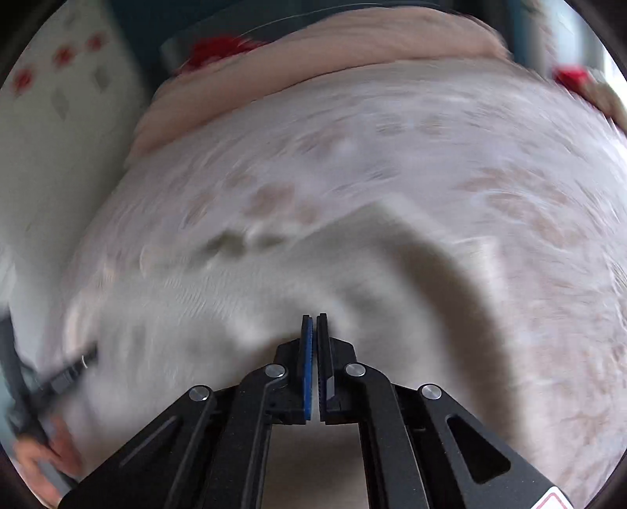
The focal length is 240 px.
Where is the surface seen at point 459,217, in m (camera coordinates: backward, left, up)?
(-0.172, -0.119, 0.038)

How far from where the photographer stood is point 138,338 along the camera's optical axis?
0.18m

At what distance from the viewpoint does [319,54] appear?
56.4cm

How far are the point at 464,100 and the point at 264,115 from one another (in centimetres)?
43.1

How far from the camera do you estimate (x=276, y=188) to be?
268 mm

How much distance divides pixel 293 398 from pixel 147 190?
0.59m

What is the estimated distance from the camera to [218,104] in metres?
0.63

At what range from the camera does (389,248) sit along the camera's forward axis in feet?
0.50

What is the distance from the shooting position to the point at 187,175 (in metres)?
0.40

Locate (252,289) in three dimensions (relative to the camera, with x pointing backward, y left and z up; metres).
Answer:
(-0.170, 0.043, -0.018)

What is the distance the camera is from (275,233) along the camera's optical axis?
19.6cm

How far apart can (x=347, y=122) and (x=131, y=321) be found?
0.39m

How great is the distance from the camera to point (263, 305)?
0.521 ft

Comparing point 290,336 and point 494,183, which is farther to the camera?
point 494,183

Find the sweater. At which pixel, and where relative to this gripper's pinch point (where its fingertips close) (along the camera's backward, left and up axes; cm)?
(243,297), offset (-3.9, 5.1, 1.2)

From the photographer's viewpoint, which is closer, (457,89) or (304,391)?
(304,391)

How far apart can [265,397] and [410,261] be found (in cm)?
11.4

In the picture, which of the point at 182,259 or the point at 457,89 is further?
the point at 457,89
